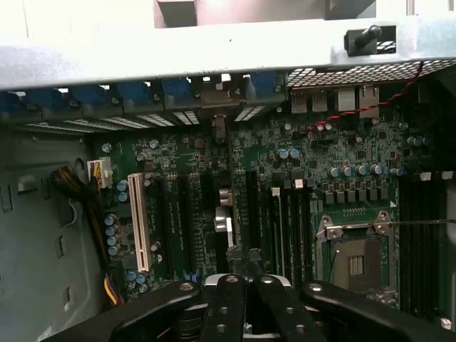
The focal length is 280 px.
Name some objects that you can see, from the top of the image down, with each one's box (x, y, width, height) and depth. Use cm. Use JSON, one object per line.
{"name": "green motherboard", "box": [95, 106, 337, 201], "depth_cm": 25.5}
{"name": "blue silver capacitor", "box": [288, 148, 12, 11], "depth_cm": 24.9}
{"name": "blue silver capacitor", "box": [277, 149, 12, 11], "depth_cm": 24.8}
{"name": "black memory slot", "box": [246, 170, 15, 78], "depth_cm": 25.2}
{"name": "white PCI slot", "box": [128, 173, 23, 98], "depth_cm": 23.8}
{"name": "black memory slot", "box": [177, 176, 20, 98], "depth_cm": 25.6}
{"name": "black memory slot", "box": [396, 177, 16, 137], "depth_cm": 26.4}
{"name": "black memory slot", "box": [155, 178, 20, 98], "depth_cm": 25.2}
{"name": "blue silver capacitor", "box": [116, 180, 12, 12], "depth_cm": 24.4}
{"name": "black memory slot", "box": [301, 189, 14, 92], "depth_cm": 26.1}
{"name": "black memory slot", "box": [281, 190, 13, 95], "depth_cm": 26.0}
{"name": "black memory slot", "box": [289, 190, 15, 100], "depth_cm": 25.9}
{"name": "blue silver capacitor", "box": [118, 192, 10, 10], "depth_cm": 24.4}
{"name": "blue silver capacitor", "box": [104, 214, 14, 12], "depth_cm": 24.6}
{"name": "blue silver capacitor", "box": [105, 225, 12, 12], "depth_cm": 24.6}
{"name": "blue silver capacitor", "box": [107, 235, 11, 11], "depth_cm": 24.7}
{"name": "blue silver capacitor", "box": [108, 244, 12, 12], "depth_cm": 24.8}
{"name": "blue silver capacitor", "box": [127, 271, 11, 10], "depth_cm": 25.2}
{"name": "blue silver capacitor", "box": [135, 274, 11, 10], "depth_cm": 25.3}

